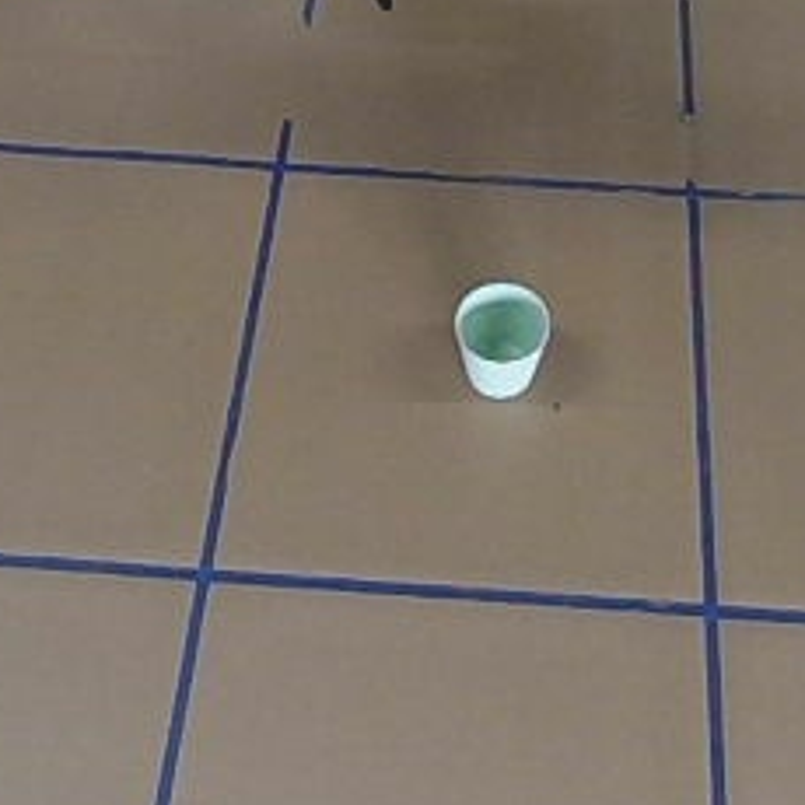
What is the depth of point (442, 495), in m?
1.059
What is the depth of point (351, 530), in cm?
104.4
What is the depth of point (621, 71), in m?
1.321
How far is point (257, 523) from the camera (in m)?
1.046
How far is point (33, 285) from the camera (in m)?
1.171
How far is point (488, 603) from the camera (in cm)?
100.6
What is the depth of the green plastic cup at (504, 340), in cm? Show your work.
Real size: about 10.2 cm
Edge pixels: (504, 281), (504, 400)
Size in pixels = 400 - 281 = 119 px
Focal length: about 1290 px
Depth = focal length * real size / size in pixels = 1290 * 10.2 / 119 = 110.6 cm
